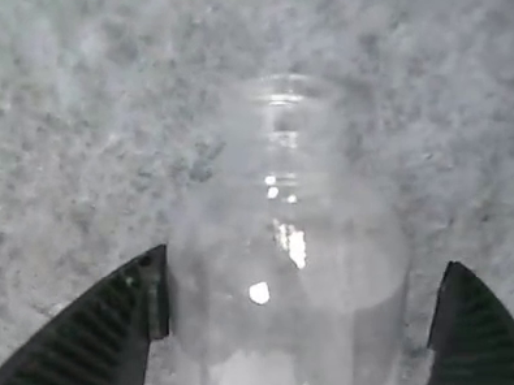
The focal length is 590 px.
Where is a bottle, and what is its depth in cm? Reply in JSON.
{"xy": [288, 251], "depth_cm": 11.8}
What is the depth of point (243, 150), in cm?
11.8
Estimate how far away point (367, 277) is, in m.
0.122
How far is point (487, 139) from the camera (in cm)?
12.1
